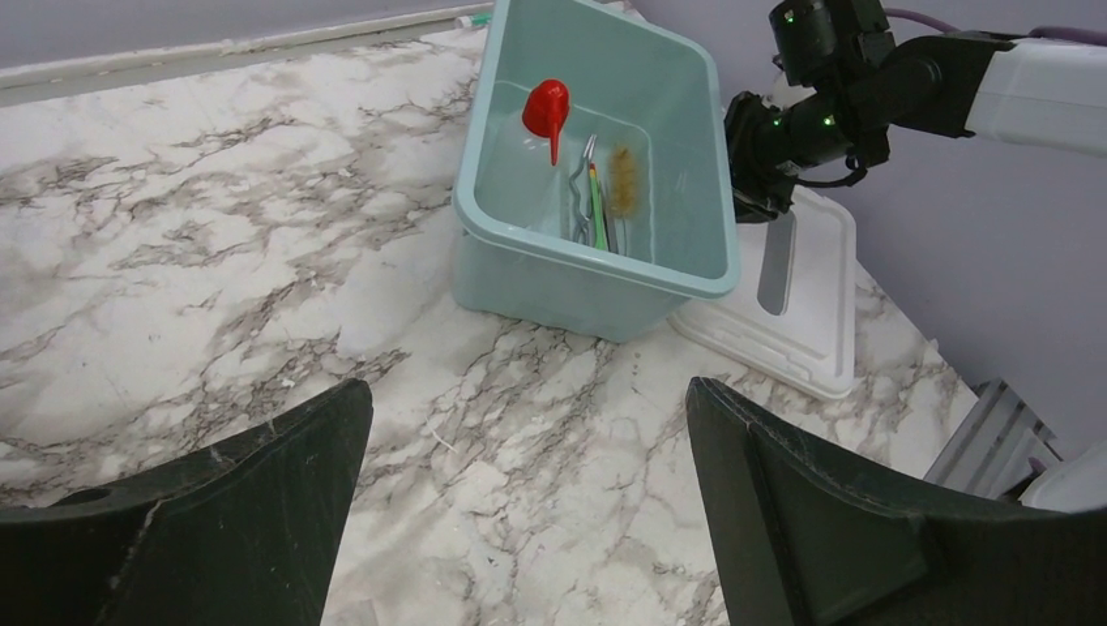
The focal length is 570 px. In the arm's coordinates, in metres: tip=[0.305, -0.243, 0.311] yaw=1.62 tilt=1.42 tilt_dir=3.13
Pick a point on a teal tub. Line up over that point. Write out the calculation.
Teal tub: at (531, 277)
Going straight down, the gripper lands at: (399, 556)
Offset right in the image ~ 0.060 m
Offset up in the image ~ 0.181 m
Image right, in the arm's axes = (cos(yaw), sin(yaw)) = (cos(1.62), sin(1.62)) = (-0.049, 0.999)
Image up, in the arm's axes = (-sin(yaw), cos(yaw)) = (-0.999, -0.049)
Move = offset right * image right + offset up * image up = 0.060 * (-0.049, 0.999) + 0.181 * (-0.999, -0.049) = (-0.184, 0.051) m
New position = tip + move = (0.305, -0.243) + (-0.184, 0.051) = (0.121, -0.192) m
Length of the move = sqrt((-0.184)**2 + 0.051**2) = 0.191 m
Lined up before moving (within 0.02 m)? 0.191 >= 0.02, so no
